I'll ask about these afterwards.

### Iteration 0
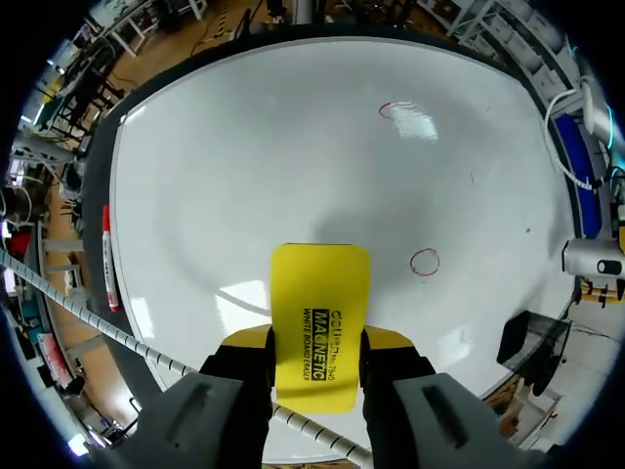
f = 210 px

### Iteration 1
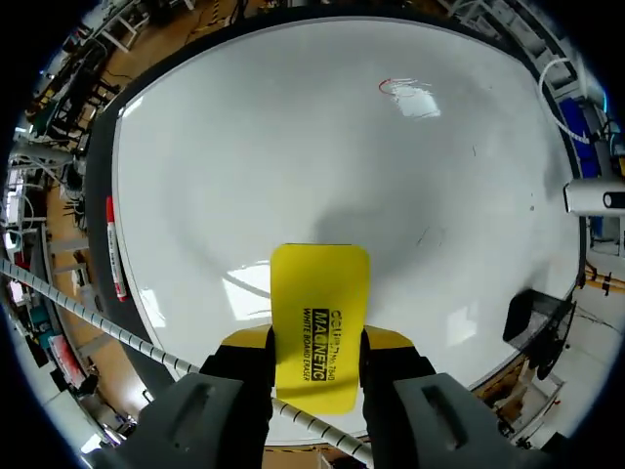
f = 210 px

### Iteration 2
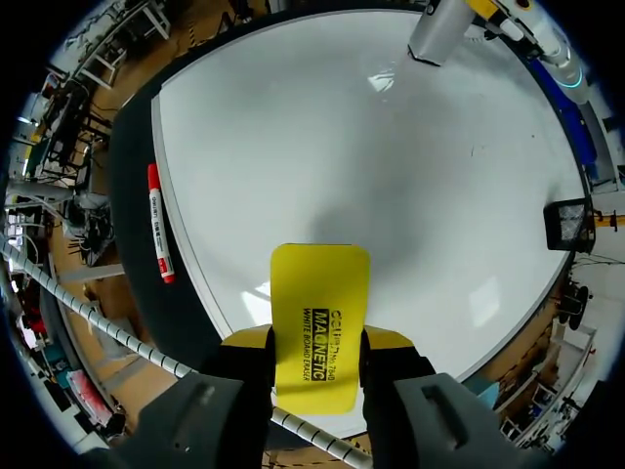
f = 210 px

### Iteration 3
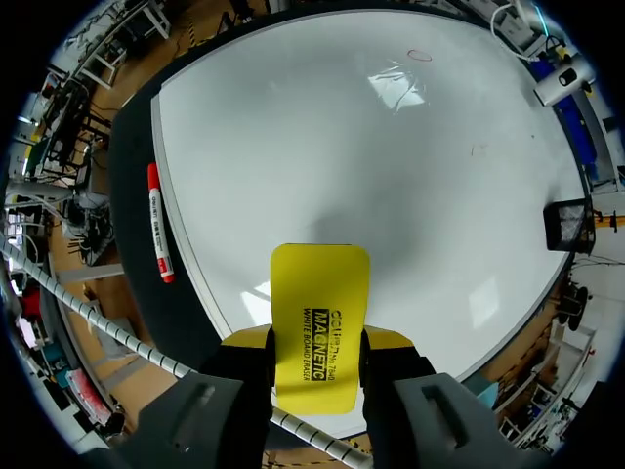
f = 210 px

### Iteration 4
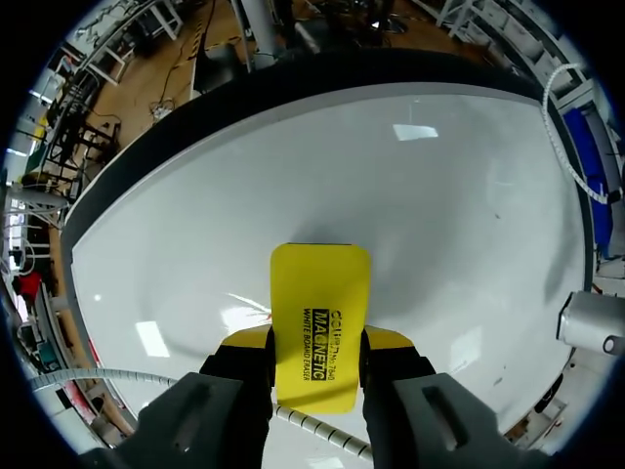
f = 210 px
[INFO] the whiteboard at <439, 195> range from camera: 0.13 metres
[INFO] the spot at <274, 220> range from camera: 0.13 metres
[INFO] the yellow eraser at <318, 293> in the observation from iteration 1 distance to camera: 0.09 metres
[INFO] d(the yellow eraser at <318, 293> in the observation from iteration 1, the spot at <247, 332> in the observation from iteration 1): 0.04 metres
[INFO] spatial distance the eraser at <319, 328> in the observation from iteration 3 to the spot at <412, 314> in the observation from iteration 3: 0.13 metres
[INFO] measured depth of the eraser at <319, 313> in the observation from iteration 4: 0.09 metres
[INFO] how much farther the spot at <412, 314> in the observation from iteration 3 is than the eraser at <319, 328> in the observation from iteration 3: 0.09 metres
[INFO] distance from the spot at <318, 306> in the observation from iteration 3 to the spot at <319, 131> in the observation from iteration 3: 0.16 metres
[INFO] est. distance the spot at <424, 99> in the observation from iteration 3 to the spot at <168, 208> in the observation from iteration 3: 0.32 metres
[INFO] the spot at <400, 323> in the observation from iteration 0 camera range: 0.17 metres
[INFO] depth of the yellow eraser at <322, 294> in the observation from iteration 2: 0.09 metres
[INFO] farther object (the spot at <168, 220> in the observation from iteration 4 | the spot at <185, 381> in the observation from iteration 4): the spot at <168, 220> in the observation from iteration 4
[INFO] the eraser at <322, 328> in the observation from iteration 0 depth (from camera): 0.09 metres
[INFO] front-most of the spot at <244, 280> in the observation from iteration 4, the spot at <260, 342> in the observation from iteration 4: the spot at <260, 342> in the observation from iteration 4
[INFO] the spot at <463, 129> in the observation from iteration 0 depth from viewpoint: 0.18 metres
